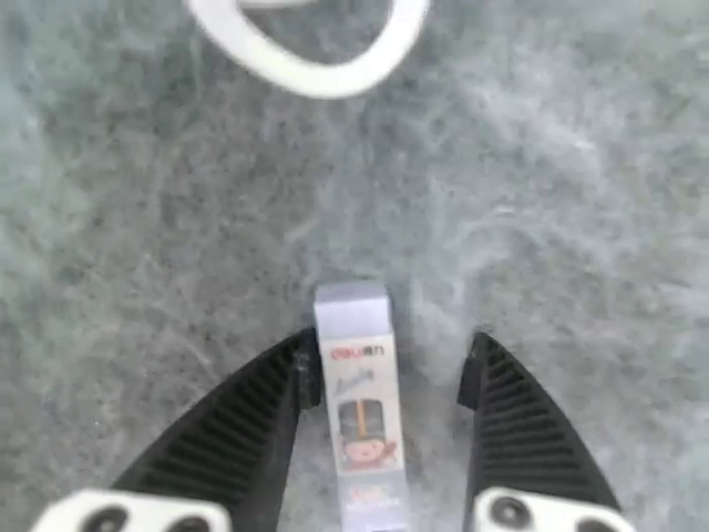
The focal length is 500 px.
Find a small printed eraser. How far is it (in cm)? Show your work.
Pixel: (355, 377)
Edge pixels: (328, 412), (399, 403)
Apparent size = √((399 − 328)² + (412 − 403)²) = 72 px
Real size ≈ 1.6 cm
Distance = focal length × real size / apparent size = 500 × 1.6 / 72 = 11.1 cm
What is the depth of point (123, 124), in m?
0.11
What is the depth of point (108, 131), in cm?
11.4
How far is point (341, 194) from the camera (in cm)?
11.7
